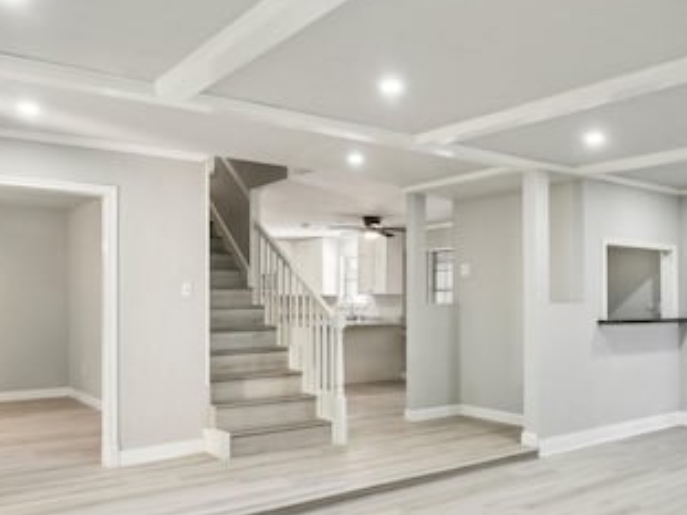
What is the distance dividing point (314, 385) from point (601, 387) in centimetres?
261

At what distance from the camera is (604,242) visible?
6.12 metres

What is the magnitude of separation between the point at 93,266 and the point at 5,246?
1.70 m

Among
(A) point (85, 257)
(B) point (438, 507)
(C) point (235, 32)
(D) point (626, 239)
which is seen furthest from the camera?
(A) point (85, 257)

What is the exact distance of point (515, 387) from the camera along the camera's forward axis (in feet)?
21.6

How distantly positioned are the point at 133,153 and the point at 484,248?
3530mm

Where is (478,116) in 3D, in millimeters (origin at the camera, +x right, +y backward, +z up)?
(897, -4436, 915)

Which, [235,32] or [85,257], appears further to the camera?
[85,257]

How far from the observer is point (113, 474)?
4.92 metres

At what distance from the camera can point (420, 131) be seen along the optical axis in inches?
191

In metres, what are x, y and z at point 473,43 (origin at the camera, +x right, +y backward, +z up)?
(0.62, -3.19, 0.99)

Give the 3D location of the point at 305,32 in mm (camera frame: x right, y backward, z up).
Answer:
(-150, -3111, 988)

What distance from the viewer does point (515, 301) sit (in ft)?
21.7

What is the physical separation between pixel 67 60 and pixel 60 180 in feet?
5.49

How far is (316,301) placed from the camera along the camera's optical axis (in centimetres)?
591

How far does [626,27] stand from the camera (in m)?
2.94

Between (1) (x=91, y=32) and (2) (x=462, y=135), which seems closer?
(1) (x=91, y=32)

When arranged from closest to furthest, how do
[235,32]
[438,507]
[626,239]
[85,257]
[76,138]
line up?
1. [235,32]
2. [438,507]
3. [76,138]
4. [626,239]
5. [85,257]

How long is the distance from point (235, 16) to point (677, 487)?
4052 mm

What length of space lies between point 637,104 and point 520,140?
40.8 inches

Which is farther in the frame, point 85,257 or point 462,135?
point 85,257

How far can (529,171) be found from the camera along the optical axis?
564cm

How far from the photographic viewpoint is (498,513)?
157 inches
